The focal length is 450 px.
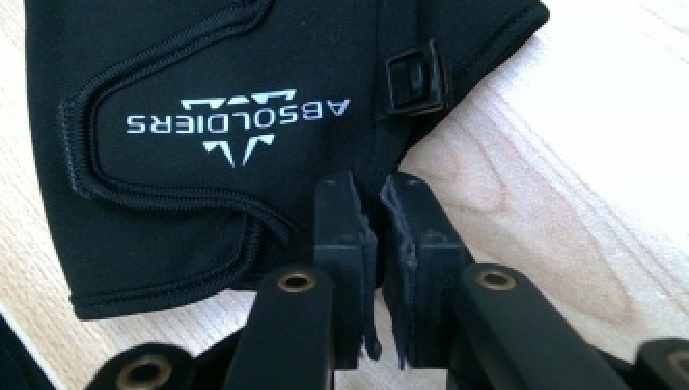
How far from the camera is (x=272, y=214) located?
0.283ft

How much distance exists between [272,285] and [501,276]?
35 millimetres

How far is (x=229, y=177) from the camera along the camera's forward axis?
0.279ft

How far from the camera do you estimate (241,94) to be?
0.085 meters

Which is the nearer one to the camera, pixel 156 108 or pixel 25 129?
pixel 156 108

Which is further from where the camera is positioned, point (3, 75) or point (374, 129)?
point (3, 75)

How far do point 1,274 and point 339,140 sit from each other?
4.46 inches

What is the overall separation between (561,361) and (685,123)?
0.086 metres

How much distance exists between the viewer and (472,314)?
0.064 metres

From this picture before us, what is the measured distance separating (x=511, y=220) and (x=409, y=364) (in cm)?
5.0

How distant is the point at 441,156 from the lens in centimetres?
11.5

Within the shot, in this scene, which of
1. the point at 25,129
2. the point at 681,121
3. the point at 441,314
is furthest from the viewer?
the point at 25,129

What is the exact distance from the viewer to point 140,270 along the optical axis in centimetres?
8.7

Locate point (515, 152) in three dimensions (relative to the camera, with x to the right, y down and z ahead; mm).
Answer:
(42, -11, 113)

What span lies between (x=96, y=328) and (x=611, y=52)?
15.3cm

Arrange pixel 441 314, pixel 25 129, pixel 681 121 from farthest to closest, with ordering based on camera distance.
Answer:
pixel 25 129 → pixel 681 121 → pixel 441 314

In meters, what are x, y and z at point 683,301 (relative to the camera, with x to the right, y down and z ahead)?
(0.077, 0.024, 0.105)

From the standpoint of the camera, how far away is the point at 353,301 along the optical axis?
2.85 inches

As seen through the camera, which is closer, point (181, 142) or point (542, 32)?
point (181, 142)

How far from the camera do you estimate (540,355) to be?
0.054 meters

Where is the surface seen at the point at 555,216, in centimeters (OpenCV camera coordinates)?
(5.0, 0.5, 11.0)

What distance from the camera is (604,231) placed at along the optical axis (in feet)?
0.356

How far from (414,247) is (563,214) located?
0.183ft
